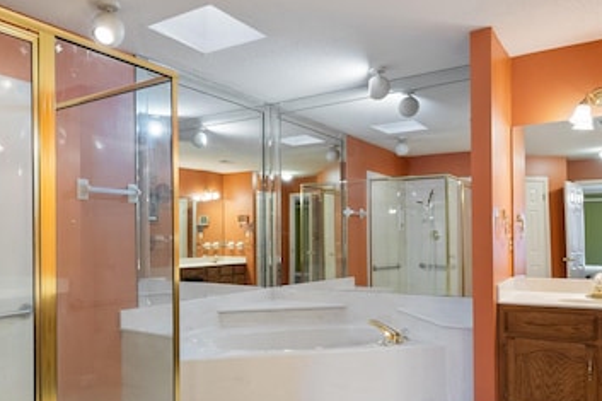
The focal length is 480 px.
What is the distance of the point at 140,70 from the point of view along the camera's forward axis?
2819mm

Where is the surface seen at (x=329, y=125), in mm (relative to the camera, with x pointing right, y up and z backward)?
(275, 751, -5073)

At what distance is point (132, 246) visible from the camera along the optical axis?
3.13 meters

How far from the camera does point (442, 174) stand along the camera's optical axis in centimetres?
435

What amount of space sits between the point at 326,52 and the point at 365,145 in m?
1.89

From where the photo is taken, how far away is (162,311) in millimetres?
2808

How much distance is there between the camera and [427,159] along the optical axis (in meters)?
4.79

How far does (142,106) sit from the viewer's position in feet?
10.3

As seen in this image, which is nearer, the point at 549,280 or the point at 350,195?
the point at 549,280

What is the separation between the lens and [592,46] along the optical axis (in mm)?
3564

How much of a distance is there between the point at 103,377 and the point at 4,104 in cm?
170

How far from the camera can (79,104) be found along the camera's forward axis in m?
2.80

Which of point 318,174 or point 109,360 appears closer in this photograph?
point 109,360

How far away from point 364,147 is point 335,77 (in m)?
1.34

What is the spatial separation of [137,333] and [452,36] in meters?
2.82

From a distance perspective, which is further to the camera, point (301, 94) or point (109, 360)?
point (301, 94)

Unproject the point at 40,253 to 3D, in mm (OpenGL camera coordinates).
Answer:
(-1069, -216, -1877)

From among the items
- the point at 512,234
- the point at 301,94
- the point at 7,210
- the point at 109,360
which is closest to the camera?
the point at 7,210

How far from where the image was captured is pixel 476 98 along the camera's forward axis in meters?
3.35

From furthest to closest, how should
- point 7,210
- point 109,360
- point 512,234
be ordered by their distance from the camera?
point 512,234, point 109,360, point 7,210

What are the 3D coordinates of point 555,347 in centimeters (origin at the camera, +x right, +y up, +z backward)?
(156, -92, -309)

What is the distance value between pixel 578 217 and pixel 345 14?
7.21 feet

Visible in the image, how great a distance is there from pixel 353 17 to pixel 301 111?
1887 millimetres
